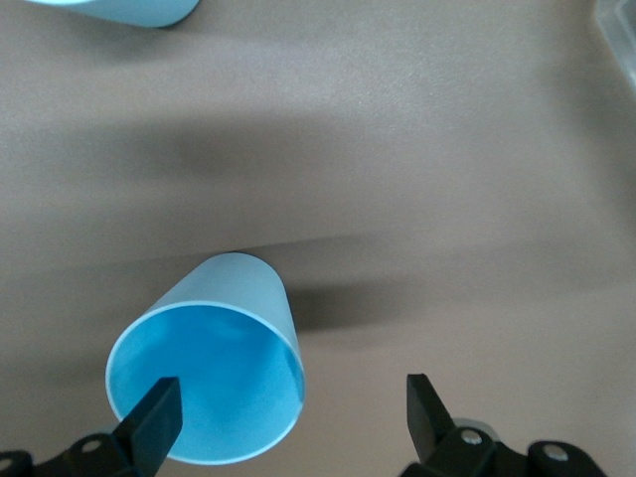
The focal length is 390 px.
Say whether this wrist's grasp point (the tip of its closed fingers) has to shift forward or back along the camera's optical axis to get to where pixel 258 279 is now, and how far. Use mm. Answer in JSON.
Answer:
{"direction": "forward", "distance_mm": 22}

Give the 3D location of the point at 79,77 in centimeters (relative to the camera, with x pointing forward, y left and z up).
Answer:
(19.0, 12.0, 8.1)

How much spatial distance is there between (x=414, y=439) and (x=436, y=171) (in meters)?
0.138

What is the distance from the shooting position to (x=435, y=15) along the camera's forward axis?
190 millimetres

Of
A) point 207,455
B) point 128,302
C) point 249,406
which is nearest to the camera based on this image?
point 207,455

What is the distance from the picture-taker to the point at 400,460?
0.276 m

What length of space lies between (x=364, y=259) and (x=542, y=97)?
0.130 metres

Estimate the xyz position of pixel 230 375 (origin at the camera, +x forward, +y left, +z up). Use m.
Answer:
(0.201, 0.047, -0.071)

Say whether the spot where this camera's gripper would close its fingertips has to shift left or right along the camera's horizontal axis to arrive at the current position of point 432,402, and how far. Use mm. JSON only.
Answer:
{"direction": "right", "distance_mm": 47}

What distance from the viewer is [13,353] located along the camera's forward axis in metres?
0.234

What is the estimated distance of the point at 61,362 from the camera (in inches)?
9.35

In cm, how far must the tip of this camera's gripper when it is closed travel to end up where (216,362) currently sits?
6.3

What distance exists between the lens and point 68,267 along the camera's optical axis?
0.220m

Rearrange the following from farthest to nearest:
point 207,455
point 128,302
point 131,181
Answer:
point 128,302 > point 131,181 > point 207,455

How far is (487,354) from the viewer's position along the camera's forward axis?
0.828 feet

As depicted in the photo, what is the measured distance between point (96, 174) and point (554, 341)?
297 mm

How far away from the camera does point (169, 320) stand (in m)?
0.196

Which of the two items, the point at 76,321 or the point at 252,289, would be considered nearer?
the point at 252,289

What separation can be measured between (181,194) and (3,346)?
14.9 centimetres

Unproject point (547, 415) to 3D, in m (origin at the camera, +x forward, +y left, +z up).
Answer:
(0.271, -0.161, -0.125)

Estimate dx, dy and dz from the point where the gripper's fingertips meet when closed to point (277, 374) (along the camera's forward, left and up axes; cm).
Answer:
(2.6, 1.0, -0.7)

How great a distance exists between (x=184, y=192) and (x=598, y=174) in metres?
0.235

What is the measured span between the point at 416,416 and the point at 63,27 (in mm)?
232

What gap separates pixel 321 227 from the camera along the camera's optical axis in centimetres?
22.0

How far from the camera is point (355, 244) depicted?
0.225m

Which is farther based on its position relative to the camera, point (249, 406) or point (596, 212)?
point (596, 212)
